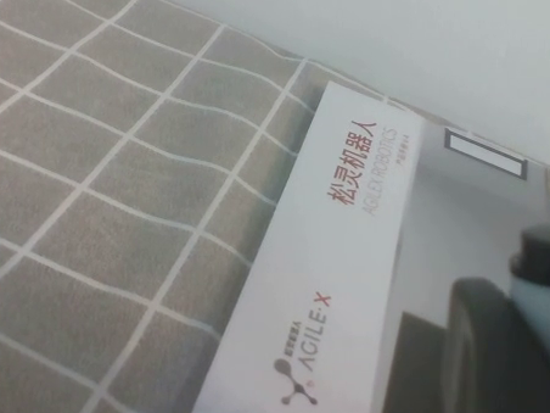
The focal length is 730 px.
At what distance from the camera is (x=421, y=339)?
0.263 m

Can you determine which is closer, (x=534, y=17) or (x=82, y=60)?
(x=82, y=60)

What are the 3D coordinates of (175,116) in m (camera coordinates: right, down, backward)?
(-0.043, -0.039, -0.321)

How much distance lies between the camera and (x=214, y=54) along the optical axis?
36.9 centimetres

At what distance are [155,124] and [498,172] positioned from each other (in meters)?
0.172

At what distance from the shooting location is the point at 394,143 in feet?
1.150

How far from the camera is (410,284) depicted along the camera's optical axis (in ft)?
0.956

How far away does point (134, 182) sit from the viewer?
28.1 centimetres

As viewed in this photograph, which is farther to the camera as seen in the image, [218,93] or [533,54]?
[533,54]

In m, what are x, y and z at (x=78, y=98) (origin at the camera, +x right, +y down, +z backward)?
(-0.083, -0.046, -0.311)

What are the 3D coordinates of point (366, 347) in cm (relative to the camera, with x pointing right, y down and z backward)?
(3.1, 4.7, -24.6)

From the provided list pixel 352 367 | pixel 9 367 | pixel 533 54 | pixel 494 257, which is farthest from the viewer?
pixel 533 54

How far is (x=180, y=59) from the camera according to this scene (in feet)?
1.173

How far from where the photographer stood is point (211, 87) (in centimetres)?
34.6

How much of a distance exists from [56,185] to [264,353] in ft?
0.329

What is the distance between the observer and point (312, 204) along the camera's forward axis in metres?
0.297

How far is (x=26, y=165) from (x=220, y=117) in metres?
0.093

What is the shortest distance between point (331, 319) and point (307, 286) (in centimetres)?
1.6

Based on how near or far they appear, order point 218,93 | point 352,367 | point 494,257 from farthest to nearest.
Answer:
point 218,93, point 494,257, point 352,367

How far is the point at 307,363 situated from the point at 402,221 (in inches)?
3.84

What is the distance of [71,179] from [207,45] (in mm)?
131

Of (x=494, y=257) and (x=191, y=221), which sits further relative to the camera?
(x=494, y=257)

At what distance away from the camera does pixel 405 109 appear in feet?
1.281
